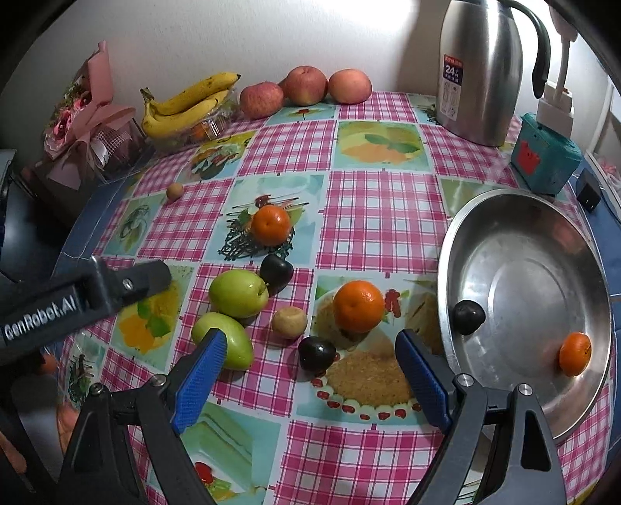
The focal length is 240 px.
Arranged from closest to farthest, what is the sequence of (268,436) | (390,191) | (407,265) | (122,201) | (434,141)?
(268,436) < (407,265) < (390,191) < (434,141) < (122,201)

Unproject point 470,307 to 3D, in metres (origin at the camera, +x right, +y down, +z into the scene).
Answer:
(0.117, 0.030, 0.143)

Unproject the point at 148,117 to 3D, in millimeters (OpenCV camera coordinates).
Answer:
(-322, -300, 324)

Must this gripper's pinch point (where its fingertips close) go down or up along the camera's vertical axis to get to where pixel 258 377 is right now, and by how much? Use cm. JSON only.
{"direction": "down", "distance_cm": 5.0}

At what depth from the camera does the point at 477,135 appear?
0.777 ft

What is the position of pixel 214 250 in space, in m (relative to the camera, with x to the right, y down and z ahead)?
(-0.102, -0.017, 0.240)

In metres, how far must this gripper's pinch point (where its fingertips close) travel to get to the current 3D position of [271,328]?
0.069

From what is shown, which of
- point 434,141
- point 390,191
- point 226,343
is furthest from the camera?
point 434,141

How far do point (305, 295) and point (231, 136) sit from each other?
1.060 ft

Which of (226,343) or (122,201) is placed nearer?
(226,343)

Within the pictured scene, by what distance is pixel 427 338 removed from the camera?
0.160m

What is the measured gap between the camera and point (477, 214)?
168 mm

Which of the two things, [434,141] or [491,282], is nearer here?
[491,282]

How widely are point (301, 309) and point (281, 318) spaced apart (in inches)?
0.72

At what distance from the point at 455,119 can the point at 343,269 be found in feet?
0.921

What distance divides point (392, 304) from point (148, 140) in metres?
0.511

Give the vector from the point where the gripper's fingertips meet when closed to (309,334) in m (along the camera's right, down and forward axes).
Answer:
(-0.001, 0.016, 0.052)

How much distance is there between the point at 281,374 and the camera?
17.0cm

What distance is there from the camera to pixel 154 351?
0.196 meters

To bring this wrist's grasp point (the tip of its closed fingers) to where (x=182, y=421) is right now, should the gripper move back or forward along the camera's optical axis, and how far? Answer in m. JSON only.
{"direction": "back", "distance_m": 0.072}

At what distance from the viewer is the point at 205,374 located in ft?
0.276

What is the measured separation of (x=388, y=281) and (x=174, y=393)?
16.9cm

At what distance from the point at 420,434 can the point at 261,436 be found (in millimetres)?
120

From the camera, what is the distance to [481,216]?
17.1cm

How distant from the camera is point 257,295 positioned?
0.174 metres

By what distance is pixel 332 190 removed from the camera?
9.60 inches

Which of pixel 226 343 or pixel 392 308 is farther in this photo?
pixel 392 308
